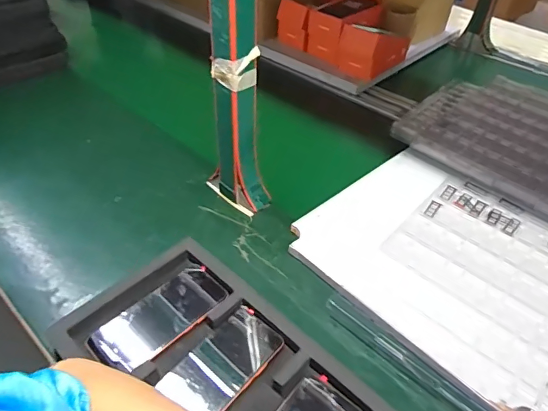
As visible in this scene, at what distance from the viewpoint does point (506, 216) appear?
70.6 centimetres

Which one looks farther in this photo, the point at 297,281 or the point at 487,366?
the point at 297,281

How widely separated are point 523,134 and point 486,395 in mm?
564

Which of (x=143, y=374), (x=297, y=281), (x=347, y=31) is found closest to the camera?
(x=143, y=374)

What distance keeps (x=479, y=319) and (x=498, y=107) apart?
1.765 feet

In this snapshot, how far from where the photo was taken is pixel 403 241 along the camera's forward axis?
0.66m

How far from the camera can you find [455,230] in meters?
0.68

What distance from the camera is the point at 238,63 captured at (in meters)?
0.57

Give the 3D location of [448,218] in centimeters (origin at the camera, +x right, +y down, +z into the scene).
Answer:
(28.3, 2.2, 69.8)

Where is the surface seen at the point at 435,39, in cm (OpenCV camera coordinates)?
(48.7, -50.0, 129.9)

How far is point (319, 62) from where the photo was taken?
3.757 feet

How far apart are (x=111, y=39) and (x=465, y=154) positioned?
5.601 feet

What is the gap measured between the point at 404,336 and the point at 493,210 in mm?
300

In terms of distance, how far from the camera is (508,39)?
1.40 meters

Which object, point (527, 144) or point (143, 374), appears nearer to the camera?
point (143, 374)

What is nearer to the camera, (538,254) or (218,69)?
(218,69)

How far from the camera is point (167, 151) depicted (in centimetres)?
102.6

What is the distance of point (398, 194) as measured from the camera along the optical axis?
2.418 ft

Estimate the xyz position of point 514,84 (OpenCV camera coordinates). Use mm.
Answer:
(532, -267, 951)

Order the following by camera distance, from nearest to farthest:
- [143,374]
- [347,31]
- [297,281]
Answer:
[143,374] < [297,281] < [347,31]

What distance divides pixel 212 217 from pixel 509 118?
0.65 metres

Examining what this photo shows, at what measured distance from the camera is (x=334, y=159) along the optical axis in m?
1.14

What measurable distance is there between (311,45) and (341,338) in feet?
2.67
